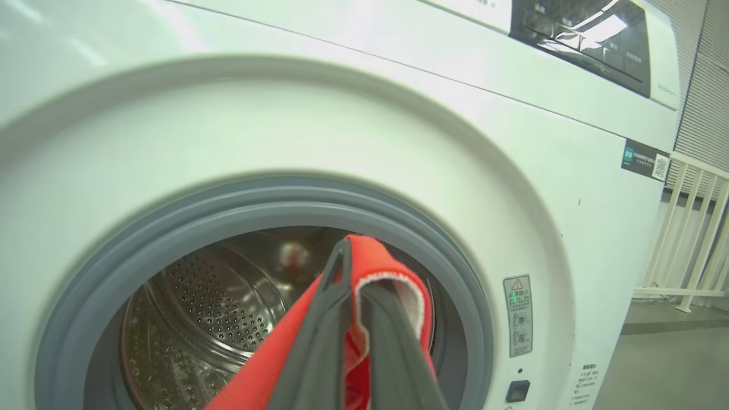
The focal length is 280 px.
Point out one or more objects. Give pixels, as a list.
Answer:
- steel drum (211,291)

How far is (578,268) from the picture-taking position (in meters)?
0.208

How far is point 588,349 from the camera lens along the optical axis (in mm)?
225

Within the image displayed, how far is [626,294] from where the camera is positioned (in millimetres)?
218

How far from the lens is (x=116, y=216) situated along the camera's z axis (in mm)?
150
